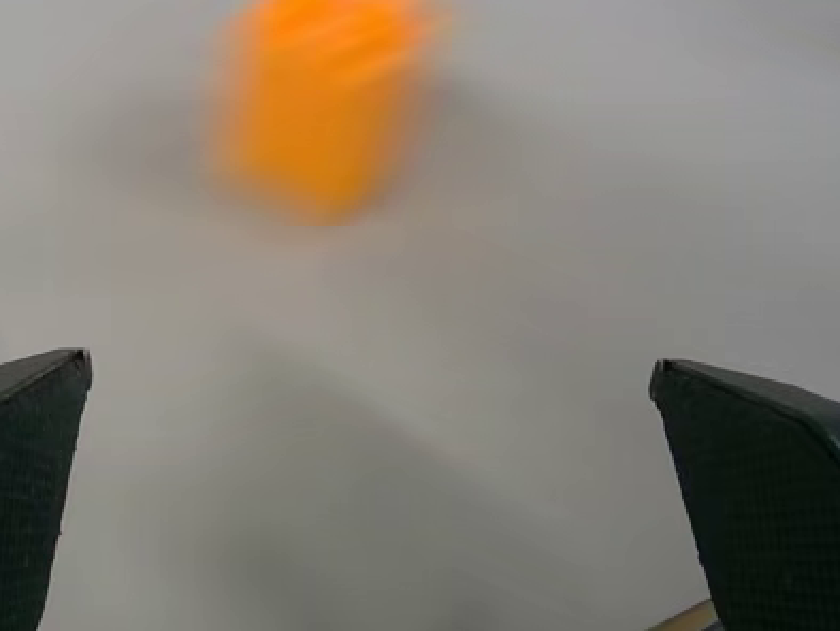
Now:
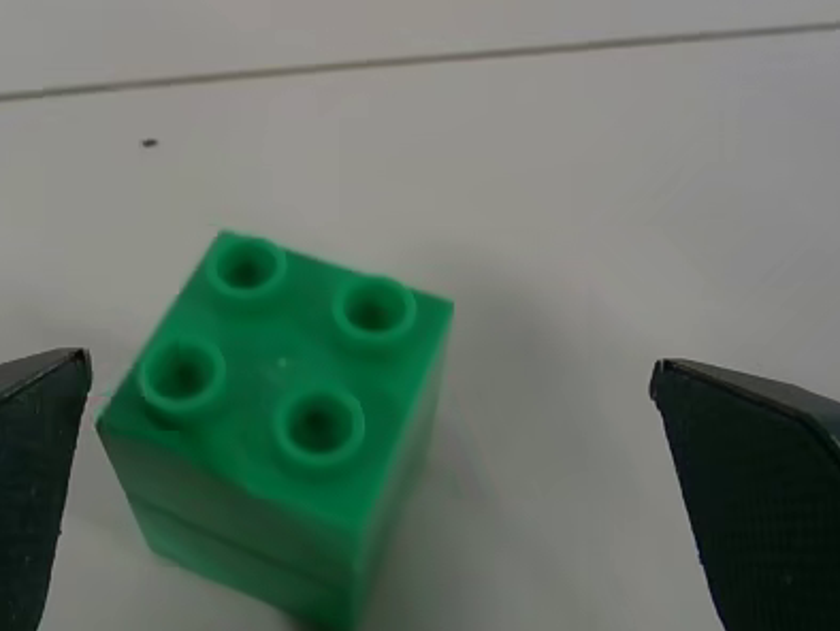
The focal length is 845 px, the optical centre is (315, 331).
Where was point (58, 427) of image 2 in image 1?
on the gripper
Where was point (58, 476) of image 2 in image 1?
on the gripper
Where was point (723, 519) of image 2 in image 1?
on the gripper
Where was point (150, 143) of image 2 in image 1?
out of view
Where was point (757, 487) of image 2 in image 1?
on the gripper
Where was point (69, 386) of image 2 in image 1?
on the gripper
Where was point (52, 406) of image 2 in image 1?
on the gripper
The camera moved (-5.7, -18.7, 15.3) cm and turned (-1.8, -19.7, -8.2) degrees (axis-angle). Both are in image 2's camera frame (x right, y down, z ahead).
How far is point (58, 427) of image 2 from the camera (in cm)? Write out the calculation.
Match in image 1: it moves with the camera, so can't triangulate
Estimated depth: about 9.3 cm
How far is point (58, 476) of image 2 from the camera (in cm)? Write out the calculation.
Match in image 1: it moves with the camera, so can't triangulate
Estimated depth: about 9.2 cm
